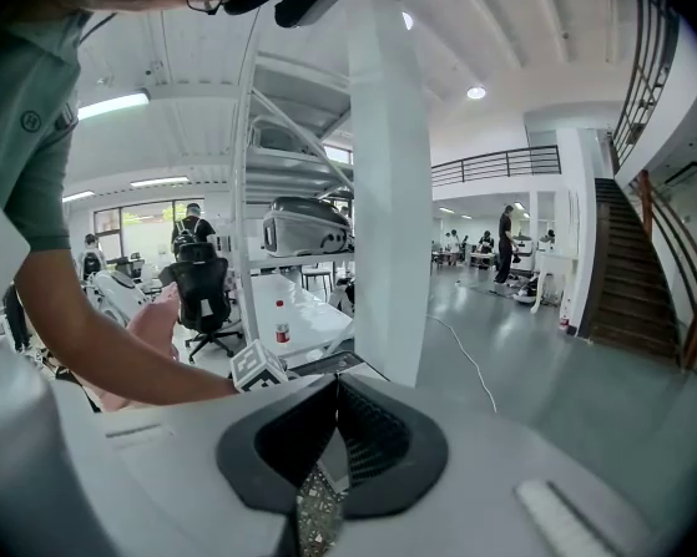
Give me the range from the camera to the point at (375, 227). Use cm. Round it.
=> approximately 68 centimeters
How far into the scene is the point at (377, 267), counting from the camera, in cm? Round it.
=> approximately 70 centimeters
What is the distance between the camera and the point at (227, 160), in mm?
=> approximately 2941 millimeters
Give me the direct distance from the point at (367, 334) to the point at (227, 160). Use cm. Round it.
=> approximately 412 centimeters
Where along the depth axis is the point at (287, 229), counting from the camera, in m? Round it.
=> approximately 0.73 meters
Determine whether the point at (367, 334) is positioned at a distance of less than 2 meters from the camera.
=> yes
